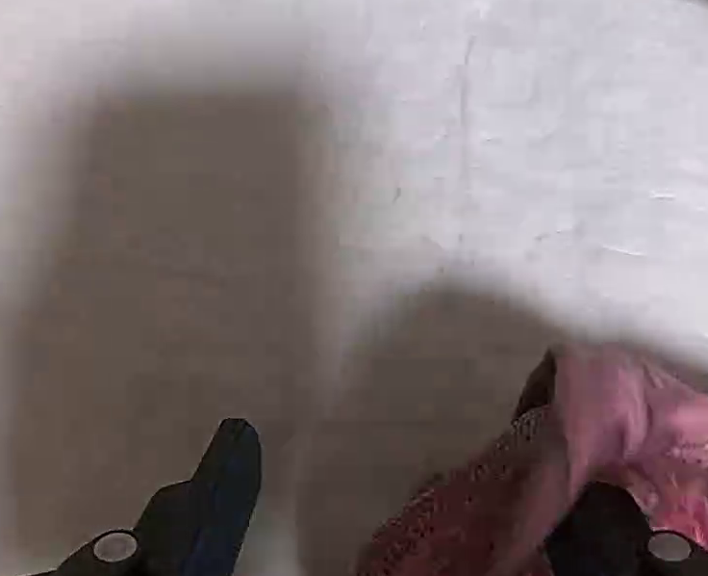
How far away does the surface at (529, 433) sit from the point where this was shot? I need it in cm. around 9.7 cm
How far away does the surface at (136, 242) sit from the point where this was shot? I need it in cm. around 14.9 cm
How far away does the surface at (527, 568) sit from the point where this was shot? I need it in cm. around 8.7 cm
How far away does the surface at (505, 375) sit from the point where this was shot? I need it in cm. around 14.4 cm
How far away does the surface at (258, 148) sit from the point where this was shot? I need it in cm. around 16.0 cm
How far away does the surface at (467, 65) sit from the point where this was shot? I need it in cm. around 17.5 cm
